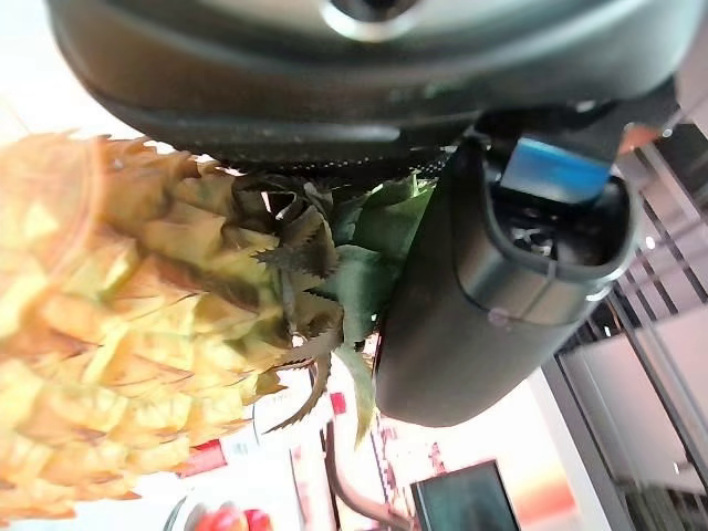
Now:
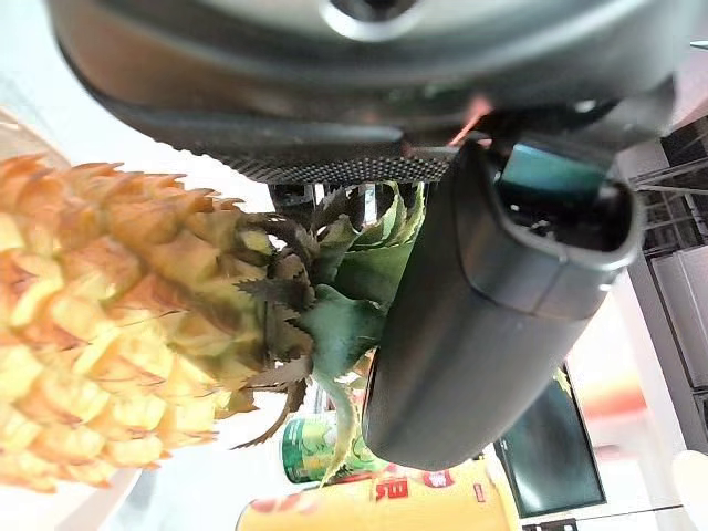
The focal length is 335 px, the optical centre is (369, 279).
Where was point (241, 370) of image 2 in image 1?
moved
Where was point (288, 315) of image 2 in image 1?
moved
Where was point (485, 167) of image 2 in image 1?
on the gripper
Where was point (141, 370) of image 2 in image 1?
moved
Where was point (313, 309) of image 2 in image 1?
moved
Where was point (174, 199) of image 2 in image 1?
moved
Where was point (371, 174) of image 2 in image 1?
on the gripper
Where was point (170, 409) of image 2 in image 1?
moved
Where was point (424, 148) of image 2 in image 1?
on the gripper
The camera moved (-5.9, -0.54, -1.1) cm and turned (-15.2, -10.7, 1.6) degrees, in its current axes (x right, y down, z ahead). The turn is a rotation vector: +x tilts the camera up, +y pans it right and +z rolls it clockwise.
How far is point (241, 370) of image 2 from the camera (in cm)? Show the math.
In image 1: it moved, so can't triangulate
Depth by eye ≈ 9.0 cm
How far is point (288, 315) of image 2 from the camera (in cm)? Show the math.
In image 1: it moved, so can't triangulate
Depth by eye ≈ 9.1 cm
